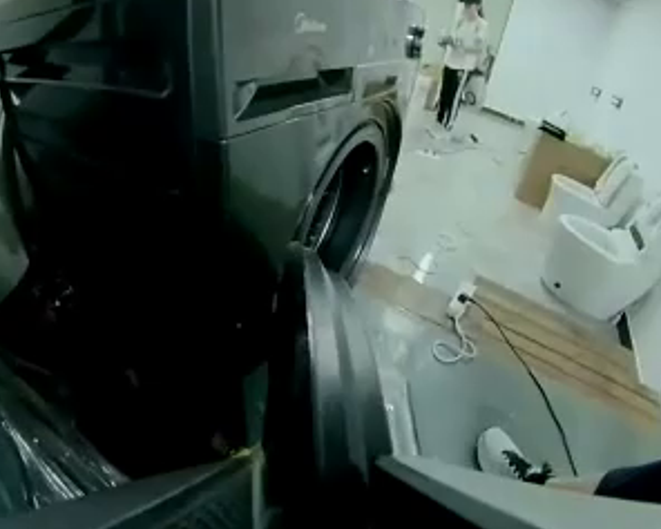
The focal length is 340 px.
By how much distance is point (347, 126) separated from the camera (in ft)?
1.393

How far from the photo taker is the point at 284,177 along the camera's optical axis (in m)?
0.341

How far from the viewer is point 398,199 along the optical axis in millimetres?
2347

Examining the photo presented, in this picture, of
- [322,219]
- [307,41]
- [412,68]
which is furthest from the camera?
[322,219]

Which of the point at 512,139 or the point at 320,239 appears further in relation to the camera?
the point at 512,139

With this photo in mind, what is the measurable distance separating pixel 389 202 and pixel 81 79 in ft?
7.002

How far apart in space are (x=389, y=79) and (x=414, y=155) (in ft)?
9.107

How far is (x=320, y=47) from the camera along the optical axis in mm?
295

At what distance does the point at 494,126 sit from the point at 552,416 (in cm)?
487.6

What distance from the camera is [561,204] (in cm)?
224.8

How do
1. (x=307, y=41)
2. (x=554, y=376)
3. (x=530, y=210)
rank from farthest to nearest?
(x=530, y=210)
(x=554, y=376)
(x=307, y=41)

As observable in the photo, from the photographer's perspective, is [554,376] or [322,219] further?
[554,376]

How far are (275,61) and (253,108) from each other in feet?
0.145

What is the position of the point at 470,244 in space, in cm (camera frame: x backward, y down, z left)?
(-208.0, -13.6, -88.7)

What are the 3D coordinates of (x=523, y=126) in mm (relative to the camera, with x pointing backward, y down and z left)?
(-4945, -2270, -3114)

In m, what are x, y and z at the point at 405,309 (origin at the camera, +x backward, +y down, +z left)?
(-1.171, 0.156, -0.265)

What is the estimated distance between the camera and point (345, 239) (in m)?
0.808

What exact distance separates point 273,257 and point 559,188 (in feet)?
8.634

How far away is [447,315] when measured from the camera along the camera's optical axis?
3.866ft

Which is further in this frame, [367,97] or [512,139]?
[512,139]

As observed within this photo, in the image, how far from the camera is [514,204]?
2.714 meters

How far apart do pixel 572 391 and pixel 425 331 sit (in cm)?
63.6

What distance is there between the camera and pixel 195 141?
25.6cm
